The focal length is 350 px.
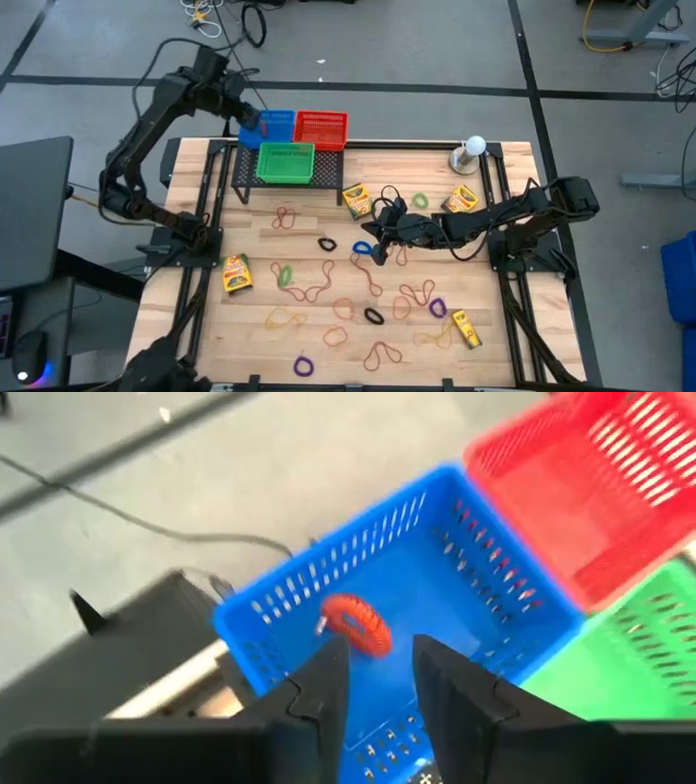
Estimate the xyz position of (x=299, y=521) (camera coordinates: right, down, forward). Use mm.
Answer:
(-185, -255, 1276)

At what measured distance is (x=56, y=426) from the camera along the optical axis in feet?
4.254

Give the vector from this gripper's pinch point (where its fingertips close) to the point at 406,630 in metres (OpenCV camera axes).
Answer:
(0.025, 0.006, 0.117)

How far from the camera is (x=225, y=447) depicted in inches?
52.33

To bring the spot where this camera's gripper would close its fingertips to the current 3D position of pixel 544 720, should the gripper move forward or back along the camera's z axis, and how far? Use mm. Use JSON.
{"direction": "back", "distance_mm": 52}

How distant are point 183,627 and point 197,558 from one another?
0.644 metres

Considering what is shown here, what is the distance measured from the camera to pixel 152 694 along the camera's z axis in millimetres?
324

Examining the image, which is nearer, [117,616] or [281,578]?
[281,578]

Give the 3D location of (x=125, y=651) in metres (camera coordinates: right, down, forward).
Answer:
(-0.404, 0.108, 0.627)

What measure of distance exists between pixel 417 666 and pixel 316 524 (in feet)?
3.993

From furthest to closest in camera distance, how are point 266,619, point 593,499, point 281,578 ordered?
point 593,499 → point 266,619 → point 281,578

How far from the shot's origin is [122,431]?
131.5 centimetres

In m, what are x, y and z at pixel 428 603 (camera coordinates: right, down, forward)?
(0.051, 0.008, 0.231)

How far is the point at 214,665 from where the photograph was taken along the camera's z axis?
33.3cm

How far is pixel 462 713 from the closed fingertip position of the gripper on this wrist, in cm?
4.1

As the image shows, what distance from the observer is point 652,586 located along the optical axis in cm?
20.0

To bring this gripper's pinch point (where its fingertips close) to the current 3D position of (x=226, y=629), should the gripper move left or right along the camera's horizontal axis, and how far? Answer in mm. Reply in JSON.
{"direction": "left", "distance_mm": 68}

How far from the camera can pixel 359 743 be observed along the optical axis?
20.7 centimetres

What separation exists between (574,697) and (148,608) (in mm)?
671

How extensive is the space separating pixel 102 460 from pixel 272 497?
63.9 cm

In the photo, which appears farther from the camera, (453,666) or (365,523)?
(365,523)

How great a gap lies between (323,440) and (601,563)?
1293 millimetres

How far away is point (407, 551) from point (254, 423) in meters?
1.349

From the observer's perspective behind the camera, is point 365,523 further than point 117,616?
No

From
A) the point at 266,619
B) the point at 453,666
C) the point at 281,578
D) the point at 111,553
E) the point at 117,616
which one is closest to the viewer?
the point at 453,666

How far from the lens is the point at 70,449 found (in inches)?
50.42

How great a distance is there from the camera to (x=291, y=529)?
126.6 centimetres
